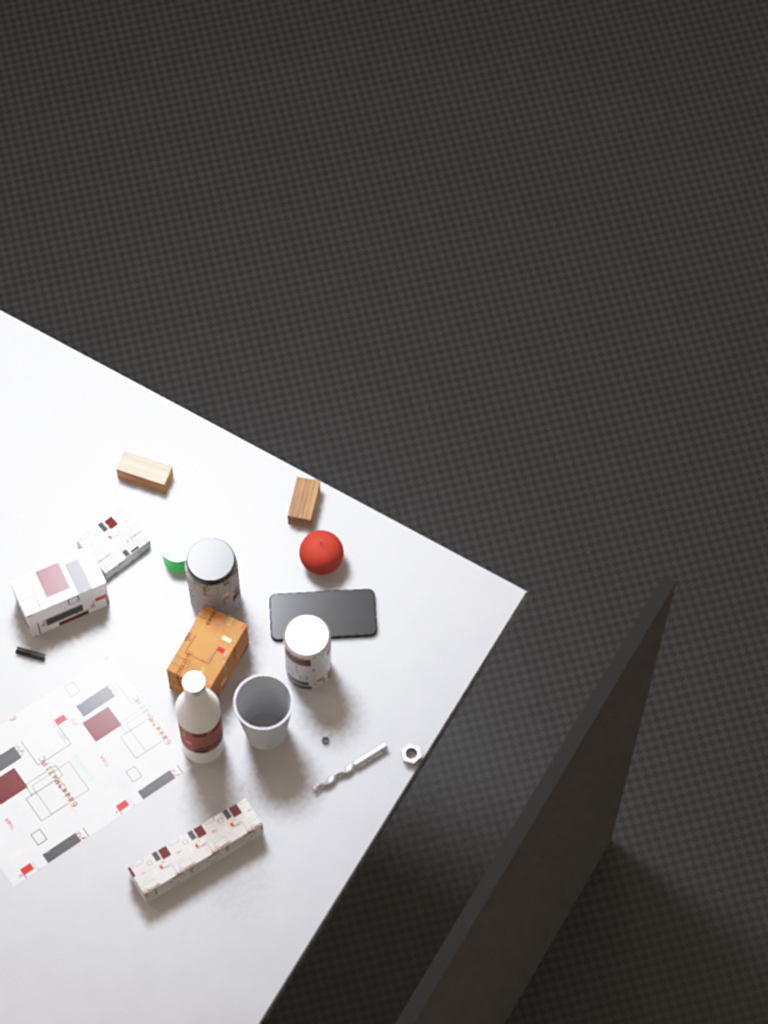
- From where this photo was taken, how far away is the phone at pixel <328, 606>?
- 3.92 m.
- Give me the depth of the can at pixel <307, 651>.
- 3.77 m.
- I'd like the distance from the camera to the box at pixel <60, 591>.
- 3.85 m.
